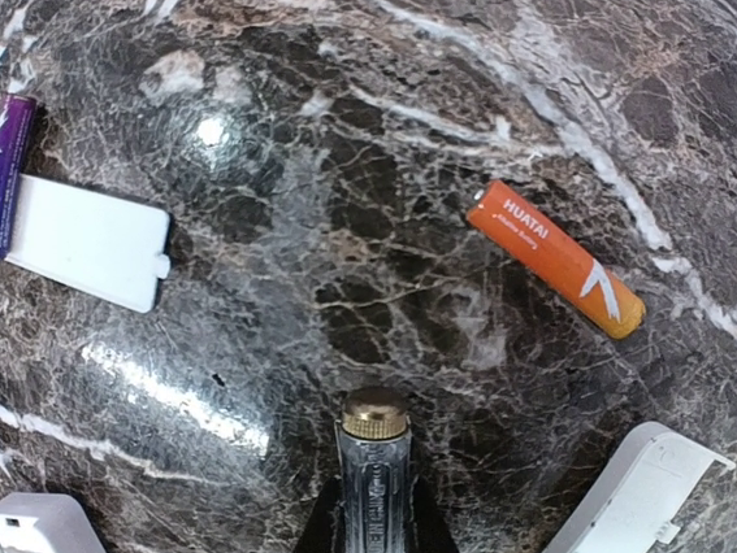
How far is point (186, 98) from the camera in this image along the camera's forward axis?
0.292 feet

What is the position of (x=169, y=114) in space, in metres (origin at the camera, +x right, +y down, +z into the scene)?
(-0.045, -0.036, 0.090)

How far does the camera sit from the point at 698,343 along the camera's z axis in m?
0.090

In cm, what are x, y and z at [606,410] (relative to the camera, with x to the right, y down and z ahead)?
(5.7, 3.2, 9.3)

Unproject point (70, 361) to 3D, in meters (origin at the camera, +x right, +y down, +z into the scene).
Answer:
(-0.077, 0.022, 0.097)

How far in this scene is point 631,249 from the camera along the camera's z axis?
89 mm

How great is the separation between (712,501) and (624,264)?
8.5 cm

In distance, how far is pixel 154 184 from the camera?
9.1cm

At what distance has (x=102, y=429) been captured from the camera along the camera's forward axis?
0.323ft

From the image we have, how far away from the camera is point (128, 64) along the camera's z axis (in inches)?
3.49

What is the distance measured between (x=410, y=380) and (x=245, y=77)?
0.247 feet

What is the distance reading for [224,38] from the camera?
0.087 meters

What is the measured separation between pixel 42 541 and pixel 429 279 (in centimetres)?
12.2

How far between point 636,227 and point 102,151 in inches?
4.97

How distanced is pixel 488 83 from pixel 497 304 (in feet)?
0.155

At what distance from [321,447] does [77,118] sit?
100 mm

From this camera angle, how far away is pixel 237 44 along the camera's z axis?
0.087 meters

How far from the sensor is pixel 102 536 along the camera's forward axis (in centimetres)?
10.3
